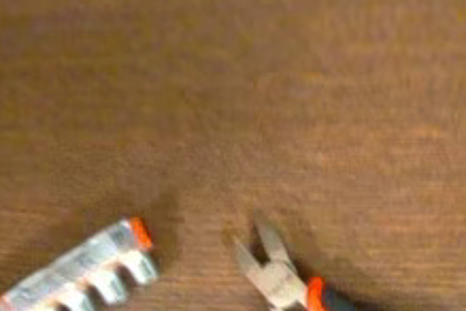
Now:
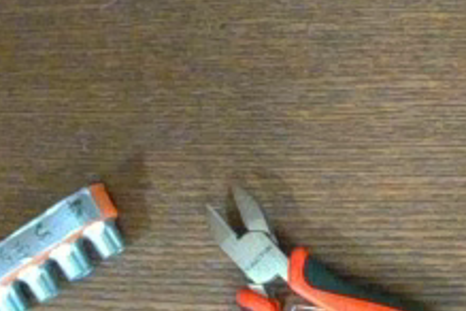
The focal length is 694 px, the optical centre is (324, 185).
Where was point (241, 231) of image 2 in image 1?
[264, 261]
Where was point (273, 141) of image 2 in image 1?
[293, 182]
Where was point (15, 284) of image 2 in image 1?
[58, 307]
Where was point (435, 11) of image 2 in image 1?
[438, 69]
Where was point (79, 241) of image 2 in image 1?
[117, 269]
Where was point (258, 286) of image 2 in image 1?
out of view
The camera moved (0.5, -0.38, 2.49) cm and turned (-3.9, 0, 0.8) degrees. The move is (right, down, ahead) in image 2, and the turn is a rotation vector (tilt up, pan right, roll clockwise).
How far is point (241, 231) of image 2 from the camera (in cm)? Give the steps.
In image 1: (264, 261)
Lens distortion: small
Without the rotation = (264, 261) rotated by (3.9, 0, -0.8) degrees = (265, 214)
Parallax in x = 265 - 241 = 24 px
Pixels from centre = 265 - 324 = -59 px
Depth = (focal length * move right - pixels from centre * move ahead) / parallax = (694 * 0.5 - (-59) * 2.49) / 24 = (347 - (-146.91)) / 24 = 493.91 / 24 = 20.6 cm
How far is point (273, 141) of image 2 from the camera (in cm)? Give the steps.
In image 1: (293, 182)
Lens distortion: small
Without the rotation = (293, 182) rotated by (3.9, 0, -0.8) degrees = (293, 135)
Parallax in x = 293 - 273 = 20 px
Pixels from centre = 293 - 324 = -31 px
Depth = (focal length * move right - pixels from centre * move ahead) / parallax = (694 * 0.5 - (-31) * 2.49) / 20 = (347 - (-77.19)) / 20 = 424.19 / 20 = 21.2 cm
